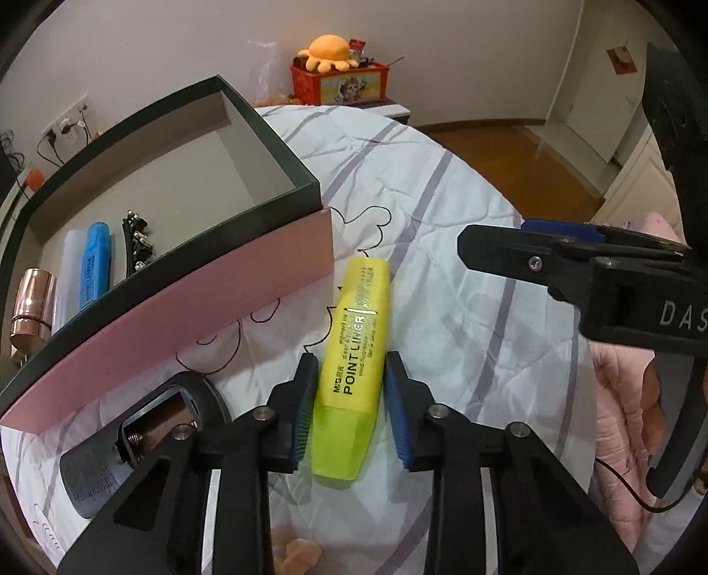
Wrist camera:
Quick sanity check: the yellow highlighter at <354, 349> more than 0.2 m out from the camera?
No
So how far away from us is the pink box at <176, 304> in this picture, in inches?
3.8 in
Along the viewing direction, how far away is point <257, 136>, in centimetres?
14.3 cm
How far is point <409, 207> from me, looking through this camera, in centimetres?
16.7 cm
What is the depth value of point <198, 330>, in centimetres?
11.9 cm
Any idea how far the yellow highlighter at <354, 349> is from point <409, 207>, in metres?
0.103 m
